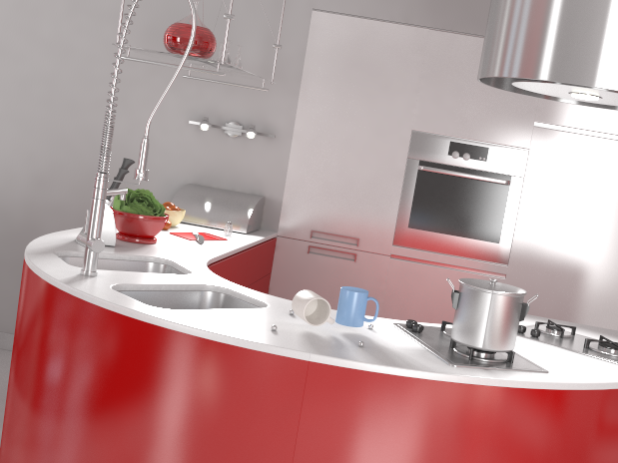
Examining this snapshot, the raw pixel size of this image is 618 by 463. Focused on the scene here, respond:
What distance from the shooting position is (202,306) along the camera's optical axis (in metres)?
2.88

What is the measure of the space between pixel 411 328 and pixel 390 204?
6.33ft

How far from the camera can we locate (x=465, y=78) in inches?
173

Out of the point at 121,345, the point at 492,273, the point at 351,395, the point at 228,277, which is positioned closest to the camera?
the point at 351,395

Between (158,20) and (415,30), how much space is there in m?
1.33

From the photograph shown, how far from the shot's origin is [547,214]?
4.38 meters

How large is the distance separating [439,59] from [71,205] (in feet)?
6.81

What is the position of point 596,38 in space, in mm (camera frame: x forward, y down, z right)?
(2238, -500, 742)

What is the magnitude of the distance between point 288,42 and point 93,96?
3.49ft

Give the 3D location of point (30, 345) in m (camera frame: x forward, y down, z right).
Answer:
(2.73, 0.34, -0.83)

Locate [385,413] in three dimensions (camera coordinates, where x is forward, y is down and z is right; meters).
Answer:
(2.18, 0.45, 0.19)

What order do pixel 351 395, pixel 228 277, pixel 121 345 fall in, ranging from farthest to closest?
pixel 228 277
pixel 121 345
pixel 351 395

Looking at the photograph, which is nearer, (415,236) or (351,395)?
(351,395)

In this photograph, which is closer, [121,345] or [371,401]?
[371,401]

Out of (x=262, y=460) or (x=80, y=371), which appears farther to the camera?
(x=80, y=371)

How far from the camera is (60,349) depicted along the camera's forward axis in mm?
2562

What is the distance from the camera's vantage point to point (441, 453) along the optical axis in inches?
86.6

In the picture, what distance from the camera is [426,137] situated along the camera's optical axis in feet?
14.6

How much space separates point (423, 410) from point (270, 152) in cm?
261

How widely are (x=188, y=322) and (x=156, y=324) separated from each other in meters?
0.08

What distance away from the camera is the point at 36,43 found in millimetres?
4766

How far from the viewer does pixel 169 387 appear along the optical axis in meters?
2.31

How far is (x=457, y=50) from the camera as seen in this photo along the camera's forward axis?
14.4ft
